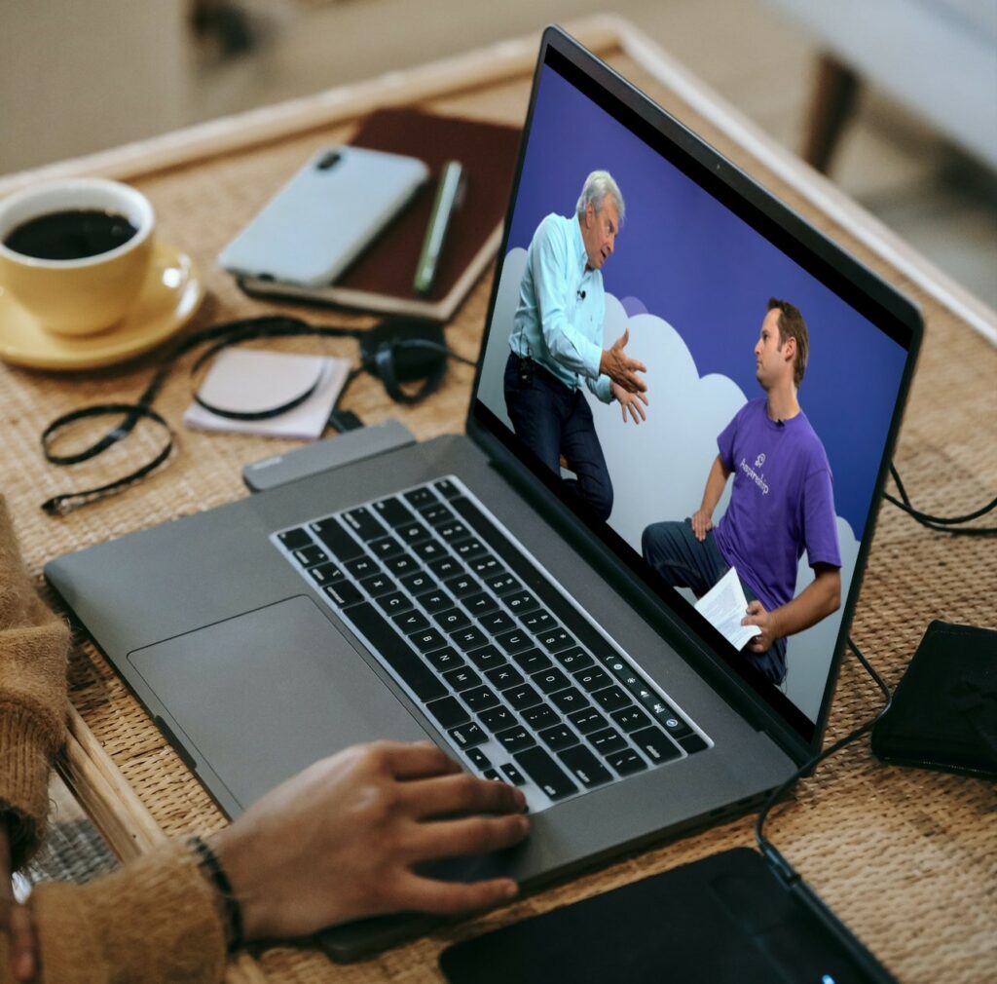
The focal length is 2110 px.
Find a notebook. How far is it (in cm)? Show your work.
Pixel: (521, 545)
Endpoints: (227, 811), (841, 251)
Apparent size = √((841 − 227)² + (811 − 251)²) = 831 px
Physical size ≈ 40.9 cm
Depth = focal length × physical size / apparent size = 2110 × 40.9 / 831 = 103.8 cm
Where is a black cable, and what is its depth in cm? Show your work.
Pixel: (815, 764)
Endpoints: (762, 853), (874, 667)
Apparent size = √((874 − 762)² + (853 − 667)²) = 217 px
Physical size ≈ 10.1 cm
Depth = focal length × physical size / apparent size = 2110 × 10.1 / 217 = 98.2 cm
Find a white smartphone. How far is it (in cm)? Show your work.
Pixel: (324, 215)
Endpoints: (235, 274), (414, 158)
Apparent size = √((414 − 235)² + (274 − 158)²) = 213 px
Physical size ≈ 13.7 cm
Depth = focal length × physical size / apparent size = 2110 × 13.7 / 213 = 135.7 cm
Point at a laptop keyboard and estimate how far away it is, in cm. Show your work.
Pixel: (490, 644)
Endpoints: (331, 515), (657, 767)
Apparent size = √((657 − 331)² + (767 − 515)²) = 412 px
Physical size ≈ 20.6 cm
Depth = focal length × physical size / apparent size = 2110 × 20.6 / 412 = 105.5 cm
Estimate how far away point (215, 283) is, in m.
1.339
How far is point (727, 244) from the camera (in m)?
0.995
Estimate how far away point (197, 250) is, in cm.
136.9
